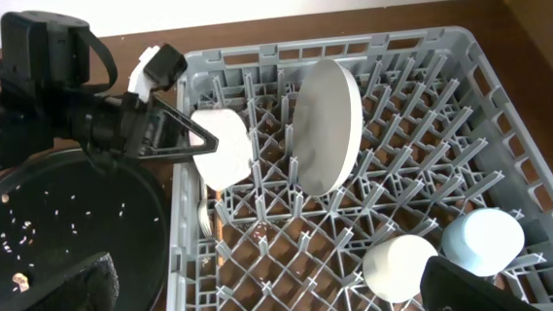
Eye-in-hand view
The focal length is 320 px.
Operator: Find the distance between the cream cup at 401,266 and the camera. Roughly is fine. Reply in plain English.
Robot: Roughly 362 mm.
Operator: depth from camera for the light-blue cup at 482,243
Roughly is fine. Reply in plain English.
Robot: I'd estimate 352 mm.
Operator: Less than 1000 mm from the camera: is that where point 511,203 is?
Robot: yes
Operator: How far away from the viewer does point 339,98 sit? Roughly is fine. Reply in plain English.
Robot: Around 393 mm.
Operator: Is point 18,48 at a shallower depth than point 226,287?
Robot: yes
